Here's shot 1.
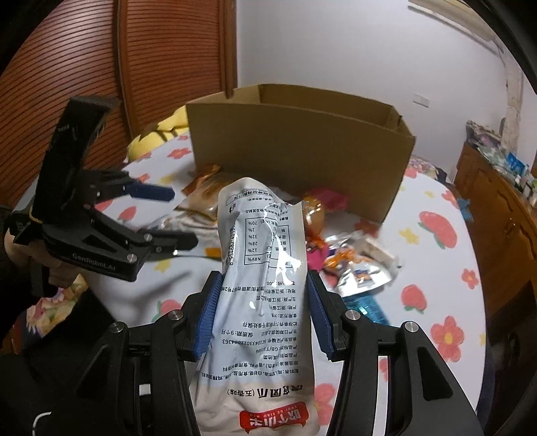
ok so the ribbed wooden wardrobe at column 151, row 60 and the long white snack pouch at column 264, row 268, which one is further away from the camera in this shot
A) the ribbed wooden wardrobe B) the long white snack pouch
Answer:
A
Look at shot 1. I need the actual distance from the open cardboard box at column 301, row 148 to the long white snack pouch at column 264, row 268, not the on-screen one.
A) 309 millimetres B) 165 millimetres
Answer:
B
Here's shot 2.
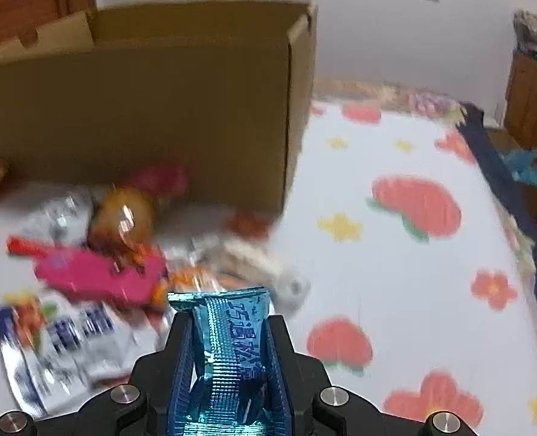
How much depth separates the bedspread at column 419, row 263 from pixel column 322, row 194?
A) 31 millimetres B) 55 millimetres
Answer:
B
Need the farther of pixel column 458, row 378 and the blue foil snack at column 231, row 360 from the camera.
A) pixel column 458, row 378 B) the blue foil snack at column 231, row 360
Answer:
A
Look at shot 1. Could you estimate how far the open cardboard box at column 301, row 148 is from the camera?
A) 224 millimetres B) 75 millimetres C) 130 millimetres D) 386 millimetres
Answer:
A
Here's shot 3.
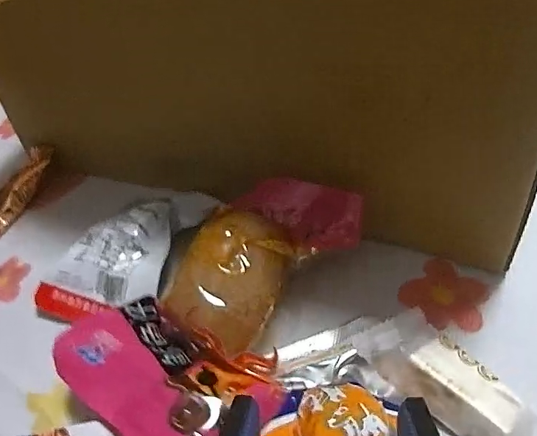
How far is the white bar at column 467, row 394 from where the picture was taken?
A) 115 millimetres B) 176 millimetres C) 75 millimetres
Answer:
A
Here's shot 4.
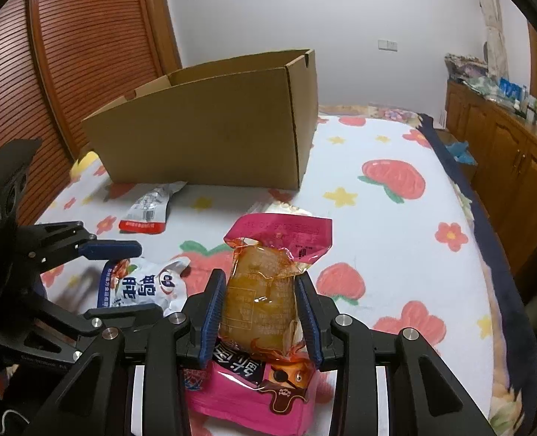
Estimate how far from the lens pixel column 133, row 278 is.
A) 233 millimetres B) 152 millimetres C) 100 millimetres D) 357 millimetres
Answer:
B
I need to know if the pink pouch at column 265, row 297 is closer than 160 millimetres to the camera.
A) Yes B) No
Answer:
A
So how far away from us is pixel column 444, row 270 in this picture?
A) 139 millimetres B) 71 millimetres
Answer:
A
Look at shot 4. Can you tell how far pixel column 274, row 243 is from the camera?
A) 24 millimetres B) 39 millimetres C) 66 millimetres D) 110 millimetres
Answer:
D
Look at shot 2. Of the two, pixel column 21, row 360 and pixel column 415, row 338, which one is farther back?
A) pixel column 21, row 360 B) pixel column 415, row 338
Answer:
B
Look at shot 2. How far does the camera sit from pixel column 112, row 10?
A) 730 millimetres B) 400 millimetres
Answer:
B
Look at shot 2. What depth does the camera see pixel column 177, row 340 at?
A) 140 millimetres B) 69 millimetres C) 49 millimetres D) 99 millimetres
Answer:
D
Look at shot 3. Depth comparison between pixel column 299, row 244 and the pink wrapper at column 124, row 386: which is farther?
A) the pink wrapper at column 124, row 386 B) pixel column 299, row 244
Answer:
B
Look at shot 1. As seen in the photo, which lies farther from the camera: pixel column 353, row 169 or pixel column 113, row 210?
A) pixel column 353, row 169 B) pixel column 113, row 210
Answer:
B
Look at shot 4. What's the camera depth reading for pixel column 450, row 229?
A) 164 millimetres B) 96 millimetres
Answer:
A
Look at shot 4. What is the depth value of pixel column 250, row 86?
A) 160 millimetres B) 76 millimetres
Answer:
A
